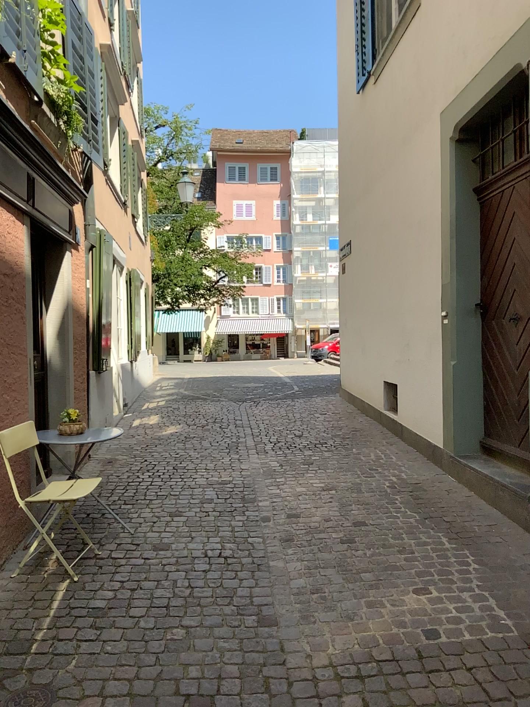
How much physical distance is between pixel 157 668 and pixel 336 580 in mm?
1125

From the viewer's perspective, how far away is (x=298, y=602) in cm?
295

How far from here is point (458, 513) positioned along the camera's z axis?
409cm

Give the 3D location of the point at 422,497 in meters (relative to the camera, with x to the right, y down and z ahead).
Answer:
(1.18, 1.10, 4.46)

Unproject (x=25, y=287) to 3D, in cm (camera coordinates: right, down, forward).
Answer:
(-157, -42, 383)

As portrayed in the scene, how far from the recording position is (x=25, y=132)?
374cm

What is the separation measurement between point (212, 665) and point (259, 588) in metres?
0.69

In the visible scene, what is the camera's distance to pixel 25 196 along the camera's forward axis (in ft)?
12.5

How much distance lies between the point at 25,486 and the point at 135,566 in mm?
825

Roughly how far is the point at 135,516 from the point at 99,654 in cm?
165

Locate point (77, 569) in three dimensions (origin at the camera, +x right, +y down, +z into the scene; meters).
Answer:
(-1.05, 1.21, 3.28)

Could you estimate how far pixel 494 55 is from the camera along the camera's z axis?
13.5 feet

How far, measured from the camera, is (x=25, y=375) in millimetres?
3816

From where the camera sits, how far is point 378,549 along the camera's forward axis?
3549 millimetres

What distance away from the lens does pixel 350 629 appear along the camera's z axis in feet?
8.82

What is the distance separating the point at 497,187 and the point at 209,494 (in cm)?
336

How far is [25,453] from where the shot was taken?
3490 millimetres

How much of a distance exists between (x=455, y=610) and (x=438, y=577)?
35cm
